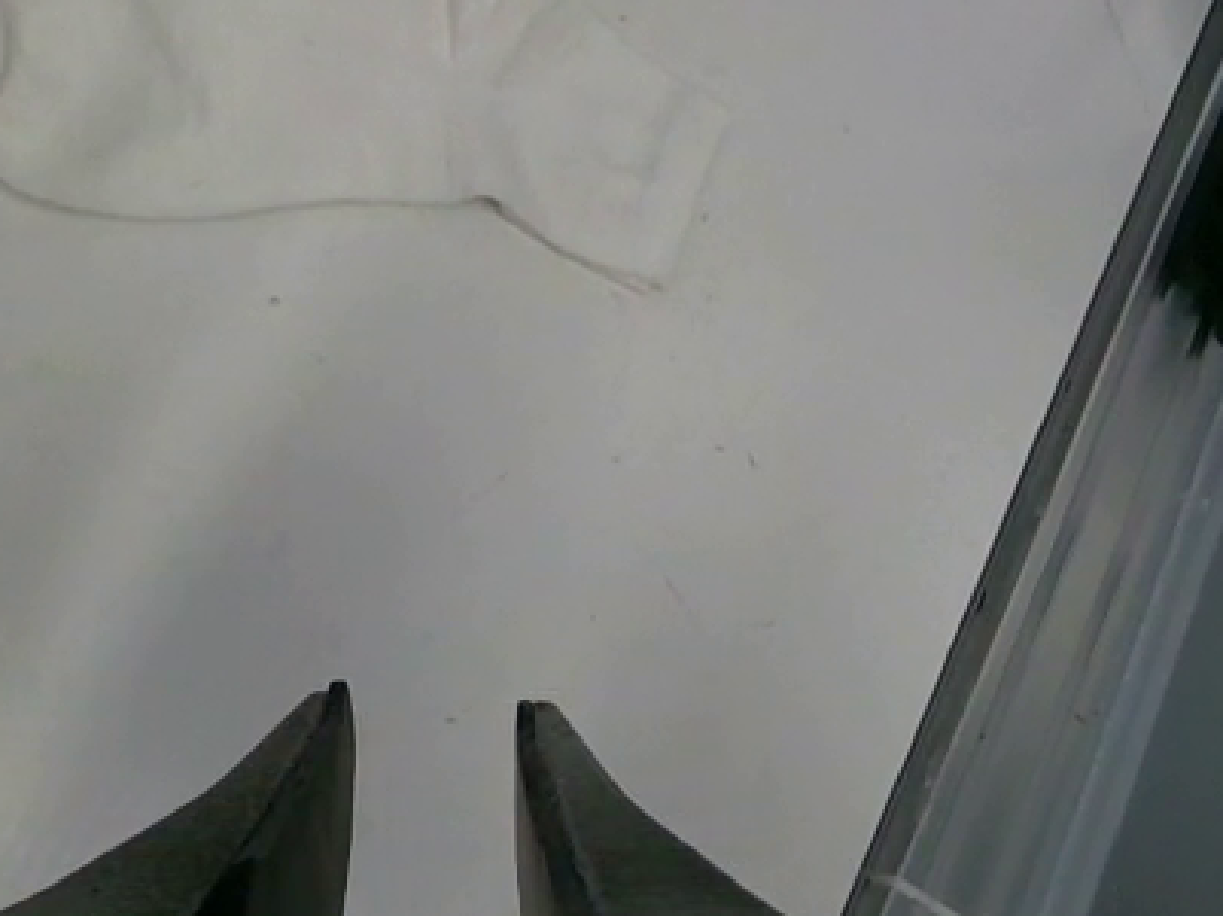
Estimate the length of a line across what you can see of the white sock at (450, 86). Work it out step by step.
Actual size ≈ 24.7 cm
Edge pixels: (0, 29), (721, 121)
Size in pixels = √((721 − 0)² + (121 − 29)²) = 727 px
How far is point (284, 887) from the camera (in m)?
0.097
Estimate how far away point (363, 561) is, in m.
0.375
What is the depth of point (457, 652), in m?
0.383
